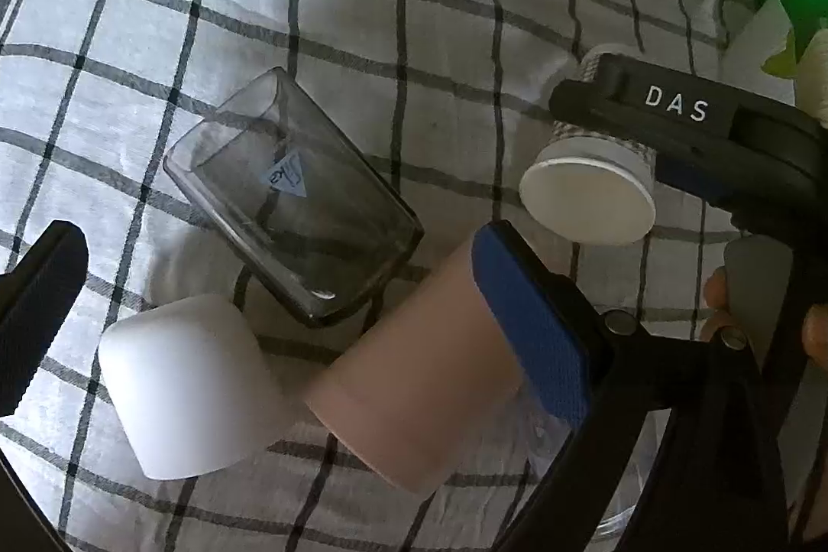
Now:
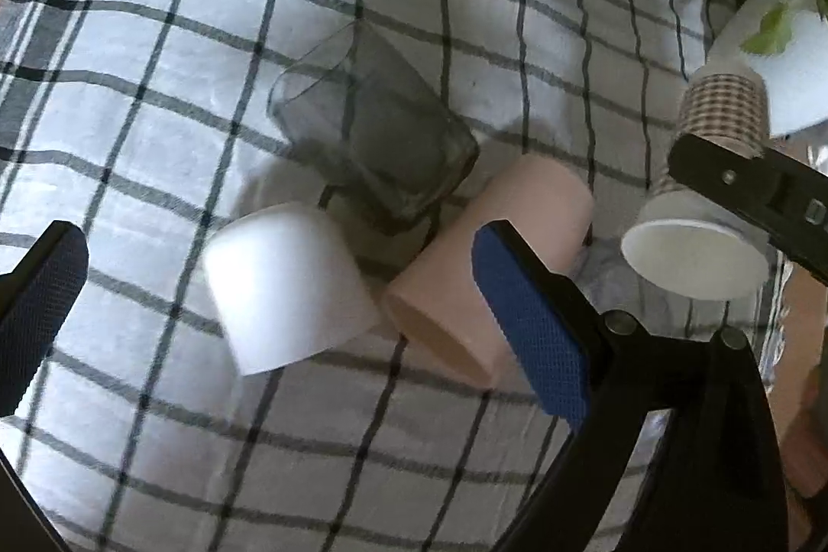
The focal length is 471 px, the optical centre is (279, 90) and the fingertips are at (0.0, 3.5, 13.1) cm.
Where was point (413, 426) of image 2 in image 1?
[352, 507]
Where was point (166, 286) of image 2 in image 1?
[82, 361]
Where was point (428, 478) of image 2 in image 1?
out of view
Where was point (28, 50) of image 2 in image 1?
out of view
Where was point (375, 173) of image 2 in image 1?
[296, 259]
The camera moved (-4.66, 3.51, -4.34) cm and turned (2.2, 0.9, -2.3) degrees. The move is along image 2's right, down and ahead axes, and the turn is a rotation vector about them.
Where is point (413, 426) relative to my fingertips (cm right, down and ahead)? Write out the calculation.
Match in image 1: (352, 507)
Lens distortion: too large to triangulate
Depth: about 19.8 cm
Right of the camera: about 7.2 cm
Down from the camera: about 18.0 cm
From the fingertips = (right, down, depth) - fingertips = (7.2, 18.0, 19.8) - (0.0, 3.5, 13.1) = (7.2, 14.5, 6.7) cm
Between the fingers? no
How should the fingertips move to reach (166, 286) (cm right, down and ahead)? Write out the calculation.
Match in image 1: (82, 361)
Lens distortion: too large to triangulate
Depth: about 22.7 cm
Right of the camera: about -5.9 cm
Down from the camera: about 10.2 cm
From the fingertips = (right, down, depth) - fingertips = (-5.9, 10.2, 22.7) - (0.0, 3.5, 13.1) = (-5.9, 6.7, 9.6) cm
Between the fingers? no
